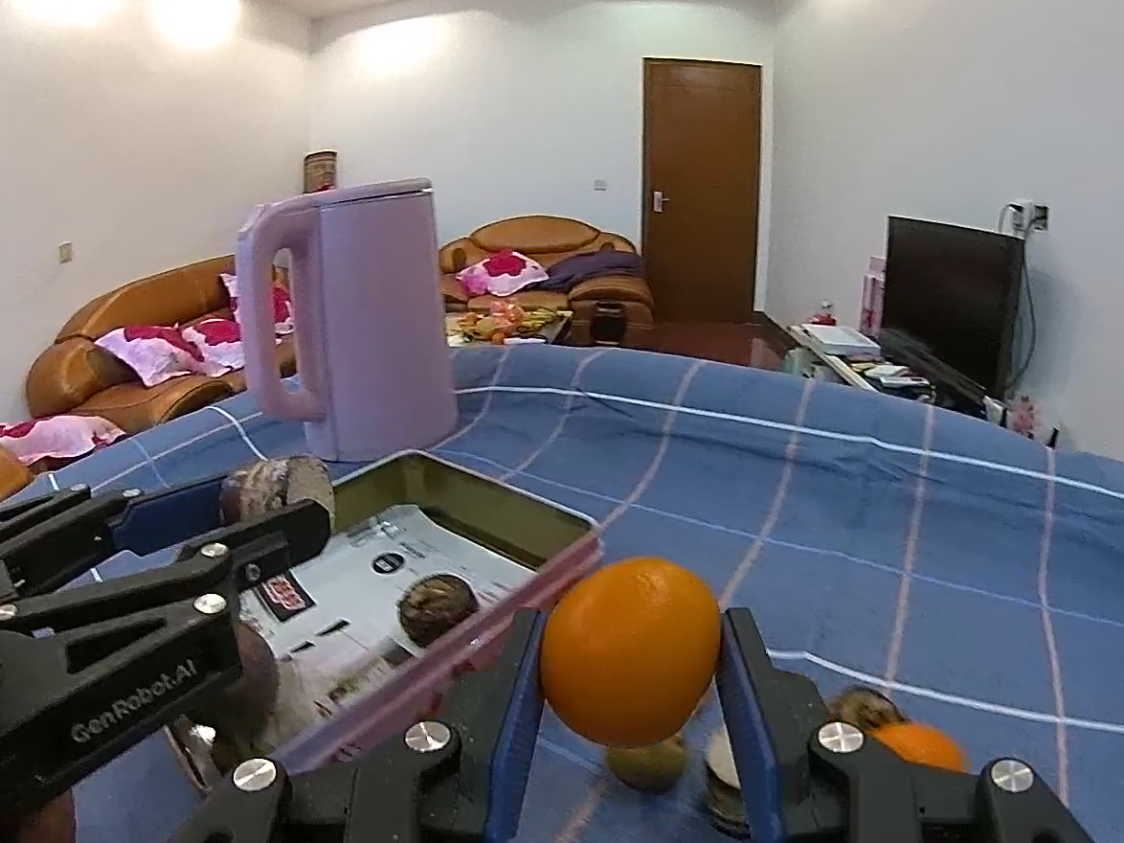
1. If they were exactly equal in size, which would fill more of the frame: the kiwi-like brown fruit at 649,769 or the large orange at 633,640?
The large orange.
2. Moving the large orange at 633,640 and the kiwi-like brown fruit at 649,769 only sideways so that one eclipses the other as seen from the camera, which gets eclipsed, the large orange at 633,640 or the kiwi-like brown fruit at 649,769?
The kiwi-like brown fruit.
